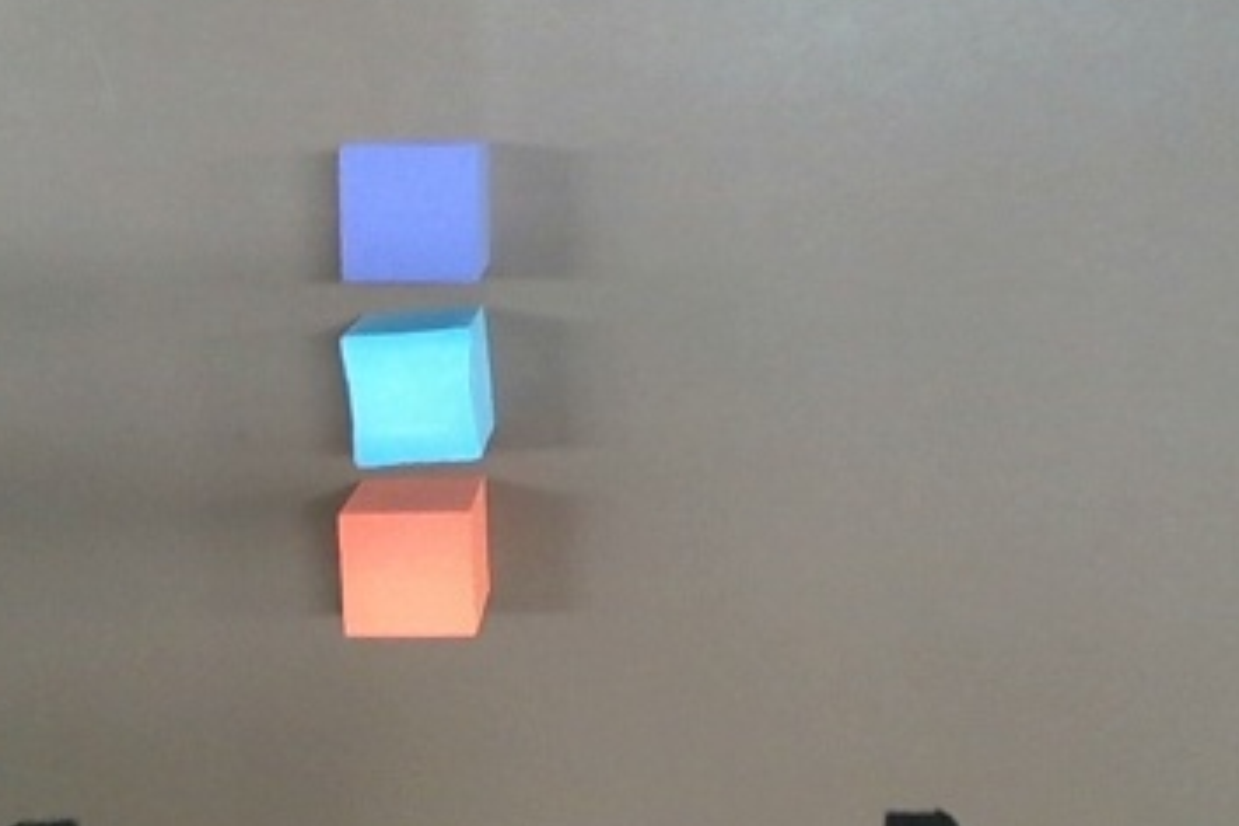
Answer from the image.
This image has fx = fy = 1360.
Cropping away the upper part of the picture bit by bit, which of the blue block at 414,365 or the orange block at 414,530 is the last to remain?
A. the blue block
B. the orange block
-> B
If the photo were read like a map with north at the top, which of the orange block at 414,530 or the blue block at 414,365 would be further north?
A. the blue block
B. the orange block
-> A
